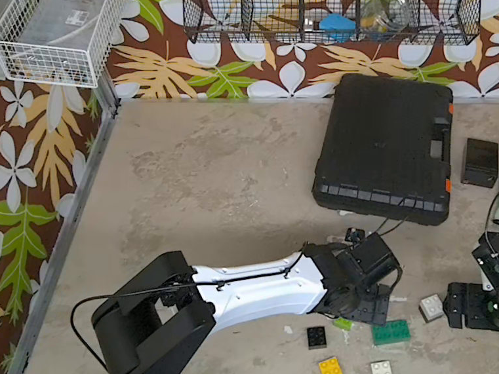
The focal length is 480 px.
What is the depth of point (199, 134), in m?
1.167
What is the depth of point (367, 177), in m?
0.982
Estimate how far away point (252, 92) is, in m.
1.259
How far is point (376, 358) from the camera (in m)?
0.842
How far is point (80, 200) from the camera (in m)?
1.102
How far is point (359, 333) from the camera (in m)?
0.867
